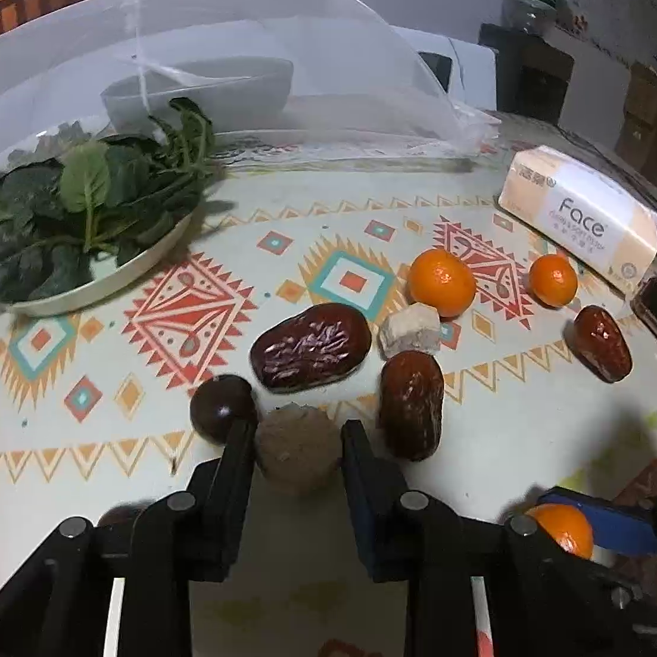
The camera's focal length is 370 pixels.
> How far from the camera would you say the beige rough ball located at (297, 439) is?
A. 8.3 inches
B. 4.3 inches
B
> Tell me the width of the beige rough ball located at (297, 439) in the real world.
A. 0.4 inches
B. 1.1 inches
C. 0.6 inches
B
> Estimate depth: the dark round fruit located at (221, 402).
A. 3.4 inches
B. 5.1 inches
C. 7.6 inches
B
